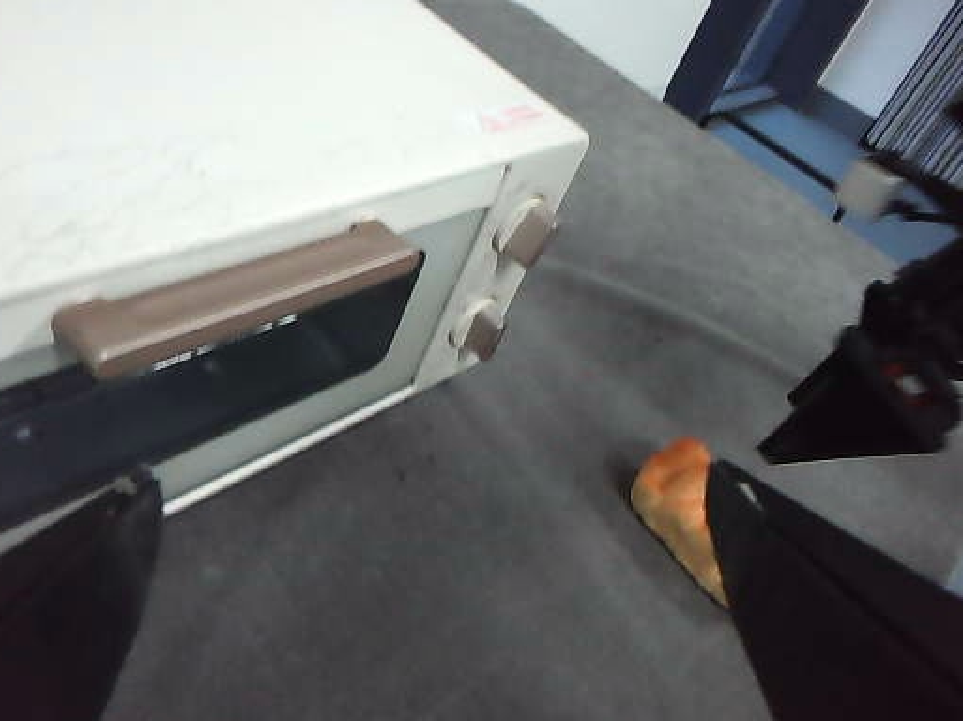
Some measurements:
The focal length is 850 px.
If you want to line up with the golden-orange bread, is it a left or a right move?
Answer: right
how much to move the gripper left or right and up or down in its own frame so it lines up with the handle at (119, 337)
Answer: left 99 mm, then down 36 mm
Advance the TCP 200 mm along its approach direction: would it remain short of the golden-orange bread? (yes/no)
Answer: yes
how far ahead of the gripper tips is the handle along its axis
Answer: approx. 136 mm
